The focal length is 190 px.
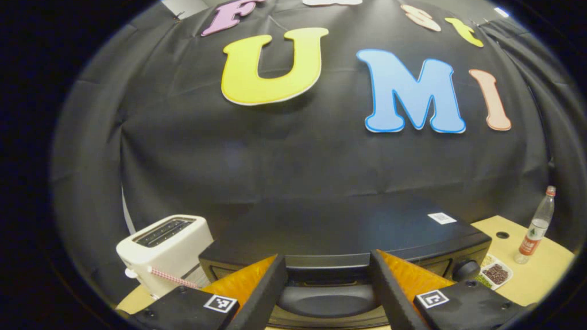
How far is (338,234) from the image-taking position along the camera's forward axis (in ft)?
0.66

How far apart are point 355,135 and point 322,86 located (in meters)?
0.18

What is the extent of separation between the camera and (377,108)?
0.43 m

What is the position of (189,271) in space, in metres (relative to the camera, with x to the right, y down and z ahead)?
(-0.203, 0.214, 0.244)

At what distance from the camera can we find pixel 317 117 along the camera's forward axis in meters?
0.46

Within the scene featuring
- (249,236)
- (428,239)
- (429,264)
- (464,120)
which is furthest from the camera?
(464,120)

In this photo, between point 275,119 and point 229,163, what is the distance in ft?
0.61

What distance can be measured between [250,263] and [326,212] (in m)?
0.17

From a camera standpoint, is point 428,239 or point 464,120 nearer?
point 428,239

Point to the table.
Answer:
(539, 268)

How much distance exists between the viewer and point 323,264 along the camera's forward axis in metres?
0.14

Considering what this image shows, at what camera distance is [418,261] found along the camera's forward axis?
0.387 feet

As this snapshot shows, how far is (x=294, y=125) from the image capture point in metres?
0.47

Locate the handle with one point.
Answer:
(327, 299)

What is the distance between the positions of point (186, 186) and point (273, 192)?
0.29m

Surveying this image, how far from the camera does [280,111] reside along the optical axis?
0.47m

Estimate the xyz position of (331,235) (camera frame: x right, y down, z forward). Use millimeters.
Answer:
(43, 96, 201)

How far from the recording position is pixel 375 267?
0.365 feet

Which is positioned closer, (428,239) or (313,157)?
(428,239)
